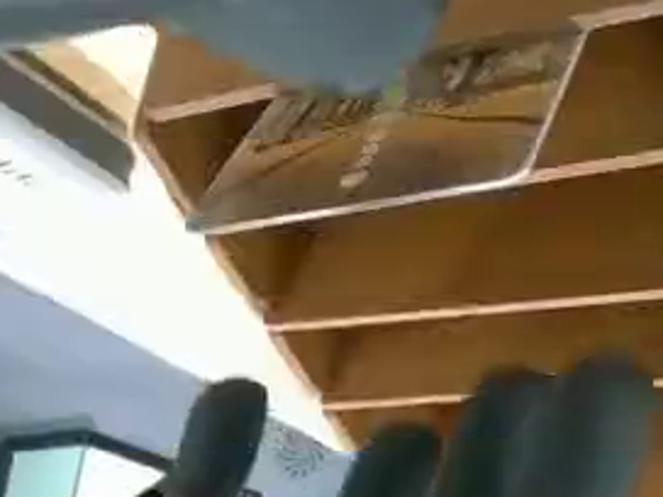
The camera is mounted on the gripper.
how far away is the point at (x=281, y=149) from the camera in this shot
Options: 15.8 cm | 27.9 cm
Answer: 15.8 cm
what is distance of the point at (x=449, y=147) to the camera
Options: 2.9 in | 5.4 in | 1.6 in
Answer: 5.4 in
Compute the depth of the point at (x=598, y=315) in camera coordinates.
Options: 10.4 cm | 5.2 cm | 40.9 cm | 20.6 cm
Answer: 20.6 cm
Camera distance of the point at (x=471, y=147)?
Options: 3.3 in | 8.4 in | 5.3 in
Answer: 5.3 in
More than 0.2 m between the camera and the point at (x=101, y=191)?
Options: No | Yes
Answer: Yes
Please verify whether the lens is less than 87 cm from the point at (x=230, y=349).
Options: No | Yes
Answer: Yes
